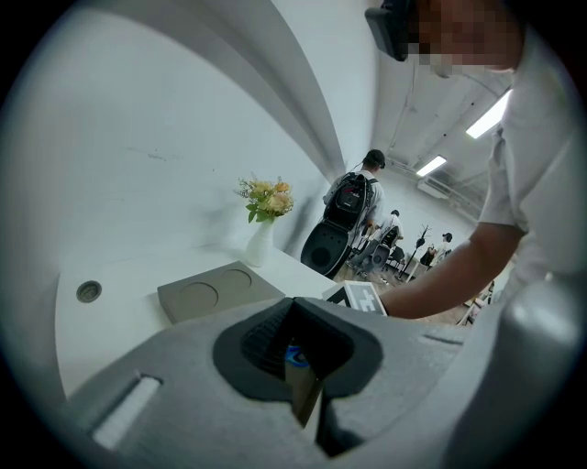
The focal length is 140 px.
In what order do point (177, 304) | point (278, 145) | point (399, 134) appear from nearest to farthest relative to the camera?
point (177, 304) < point (278, 145) < point (399, 134)

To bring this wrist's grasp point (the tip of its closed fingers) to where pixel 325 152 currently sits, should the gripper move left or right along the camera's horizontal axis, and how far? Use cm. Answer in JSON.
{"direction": "right", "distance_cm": 26.0}

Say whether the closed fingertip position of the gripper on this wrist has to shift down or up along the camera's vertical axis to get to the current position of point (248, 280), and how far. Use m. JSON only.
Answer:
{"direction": "down", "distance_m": 0.075}

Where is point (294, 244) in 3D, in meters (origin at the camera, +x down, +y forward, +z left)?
(0.110, 1.449, -0.012)

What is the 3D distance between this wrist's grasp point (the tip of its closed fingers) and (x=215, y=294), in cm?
25.1

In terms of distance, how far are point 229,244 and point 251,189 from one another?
29.8cm

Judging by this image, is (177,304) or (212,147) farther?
(212,147)

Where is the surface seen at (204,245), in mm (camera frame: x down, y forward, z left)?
(44, 486, 350)

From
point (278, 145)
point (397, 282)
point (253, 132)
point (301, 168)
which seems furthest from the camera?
point (397, 282)

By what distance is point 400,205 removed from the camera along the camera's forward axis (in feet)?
11.98

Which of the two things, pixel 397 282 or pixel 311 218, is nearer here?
pixel 311 218

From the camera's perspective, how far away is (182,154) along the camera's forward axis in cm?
28.7

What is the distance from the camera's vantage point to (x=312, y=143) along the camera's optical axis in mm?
844

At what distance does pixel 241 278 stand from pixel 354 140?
156.5 centimetres

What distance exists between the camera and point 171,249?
14.44 inches

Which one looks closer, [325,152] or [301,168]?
[301,168]

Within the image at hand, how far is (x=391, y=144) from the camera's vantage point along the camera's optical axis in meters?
2.59

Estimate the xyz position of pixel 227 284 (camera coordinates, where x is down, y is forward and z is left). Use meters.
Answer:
(0.124, 0.309, 0.163)

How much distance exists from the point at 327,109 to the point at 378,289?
3116mm

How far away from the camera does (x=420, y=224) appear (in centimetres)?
341.0

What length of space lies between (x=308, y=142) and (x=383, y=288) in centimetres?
322.4

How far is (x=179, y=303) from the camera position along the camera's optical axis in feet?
0.66

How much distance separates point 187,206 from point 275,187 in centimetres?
29.5

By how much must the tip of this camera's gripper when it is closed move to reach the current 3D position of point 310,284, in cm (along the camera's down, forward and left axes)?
(15.2, 42.7, -5.9)

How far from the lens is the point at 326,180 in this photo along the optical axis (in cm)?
144.4

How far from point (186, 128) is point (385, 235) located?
308.2 cm

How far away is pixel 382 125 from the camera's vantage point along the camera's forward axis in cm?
216.9
